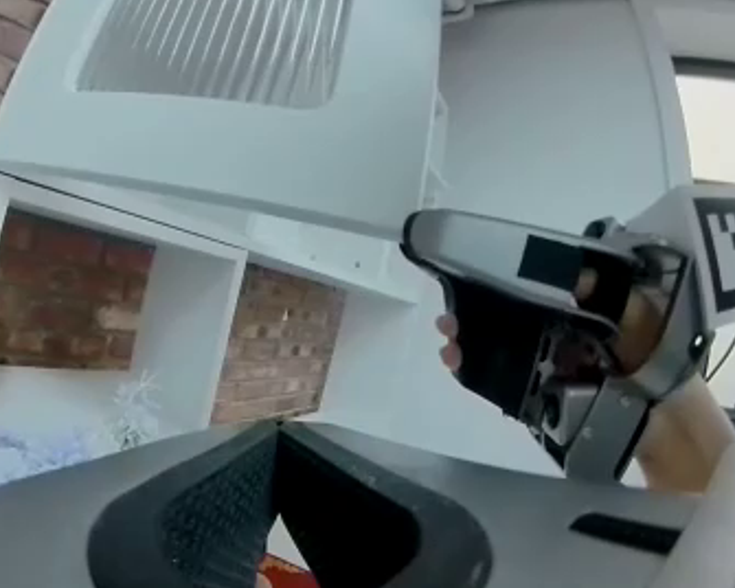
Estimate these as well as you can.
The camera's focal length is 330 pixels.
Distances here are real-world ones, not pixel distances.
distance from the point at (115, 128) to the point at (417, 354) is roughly 102.4 cm
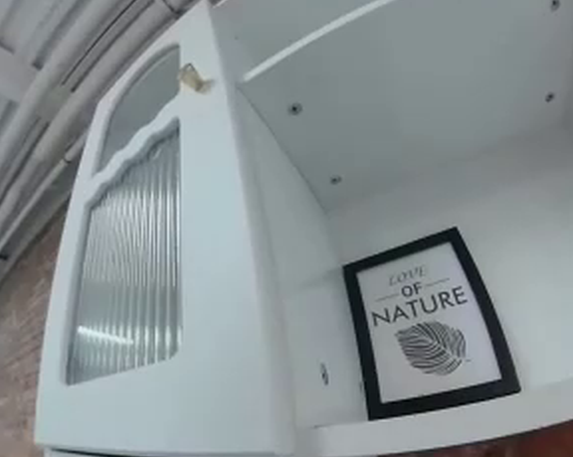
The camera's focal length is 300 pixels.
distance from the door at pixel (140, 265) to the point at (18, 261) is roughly 216.0 cm
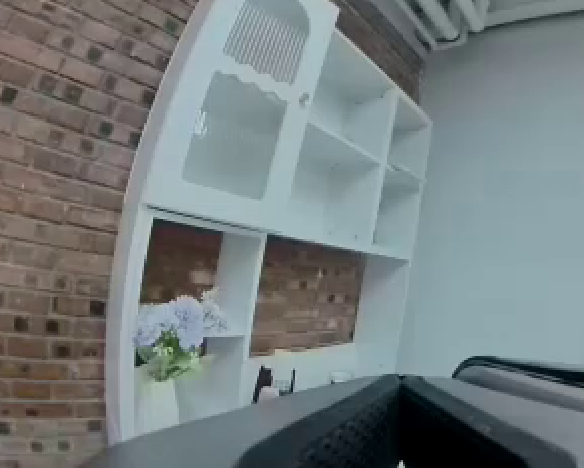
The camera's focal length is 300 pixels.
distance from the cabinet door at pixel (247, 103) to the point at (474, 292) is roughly 115.9 cm
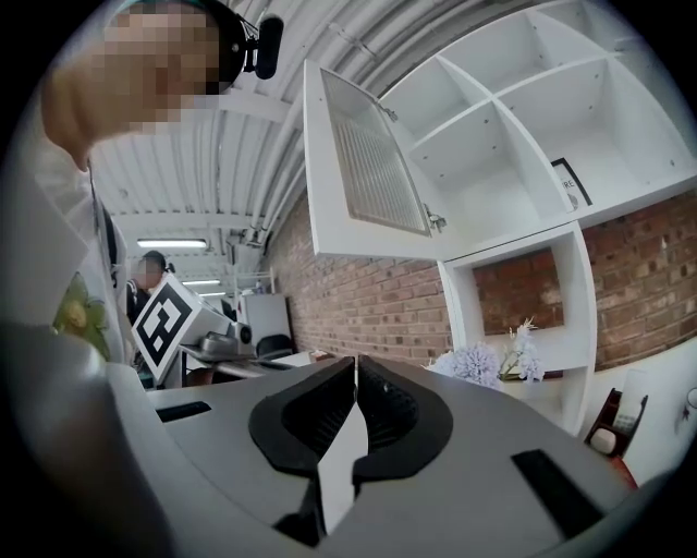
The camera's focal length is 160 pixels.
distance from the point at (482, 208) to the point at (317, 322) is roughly 147.6 cm
